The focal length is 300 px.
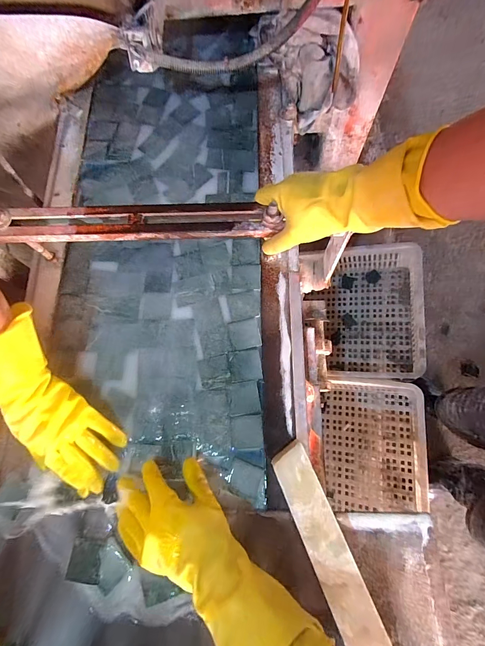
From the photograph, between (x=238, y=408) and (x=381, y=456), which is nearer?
(x=238, y=408)

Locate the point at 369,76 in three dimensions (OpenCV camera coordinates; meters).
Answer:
(0.275, -0.536, 0.651)

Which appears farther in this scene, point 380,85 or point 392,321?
point 392,321

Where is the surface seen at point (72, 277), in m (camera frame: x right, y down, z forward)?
(-0.294, -0.079, 0.519)

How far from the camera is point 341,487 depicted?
2.991ft

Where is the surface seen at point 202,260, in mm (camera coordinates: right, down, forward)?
(-69, -108, 519)

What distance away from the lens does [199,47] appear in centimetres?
62.9

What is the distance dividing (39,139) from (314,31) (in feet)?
2.038

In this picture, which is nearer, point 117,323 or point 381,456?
point 117,323

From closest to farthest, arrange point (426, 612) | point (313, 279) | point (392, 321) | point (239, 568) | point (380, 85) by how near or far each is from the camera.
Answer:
1. point (239, 568)
2. point (426, 612)
3. point (313, 279)
4. point (380, 85)
5. point (392, 321)

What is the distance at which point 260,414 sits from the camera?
458mm

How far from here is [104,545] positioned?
40.6 cm

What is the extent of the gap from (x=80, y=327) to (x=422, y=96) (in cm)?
184.8

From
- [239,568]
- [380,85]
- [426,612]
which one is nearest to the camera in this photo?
[239,568]

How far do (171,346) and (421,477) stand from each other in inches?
27.81

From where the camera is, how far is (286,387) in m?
0.467

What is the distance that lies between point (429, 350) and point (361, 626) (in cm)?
99.0

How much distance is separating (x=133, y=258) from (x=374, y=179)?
392 mm

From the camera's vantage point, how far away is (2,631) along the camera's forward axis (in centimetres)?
37.1

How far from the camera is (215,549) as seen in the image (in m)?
0.339

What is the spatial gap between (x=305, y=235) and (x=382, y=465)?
2.636 feet

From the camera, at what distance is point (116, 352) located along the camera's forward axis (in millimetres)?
486

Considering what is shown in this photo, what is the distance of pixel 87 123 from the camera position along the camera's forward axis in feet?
1.935
